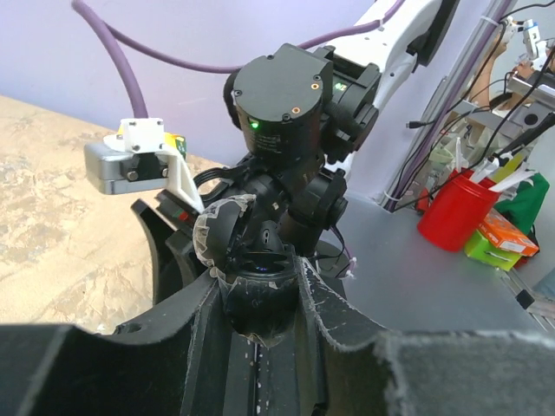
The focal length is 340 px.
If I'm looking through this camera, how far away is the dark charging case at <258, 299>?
About 10.0 centimeters.

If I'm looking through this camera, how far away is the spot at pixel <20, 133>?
About 55.6 centimeters.

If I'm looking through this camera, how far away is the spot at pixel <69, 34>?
About 63.2 centimeters.

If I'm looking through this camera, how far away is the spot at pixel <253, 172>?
About 26.1 centimeters.

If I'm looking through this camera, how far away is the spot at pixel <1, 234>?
About 37.9 centimeters.

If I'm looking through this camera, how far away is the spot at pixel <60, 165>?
About 52.1 centimeters.

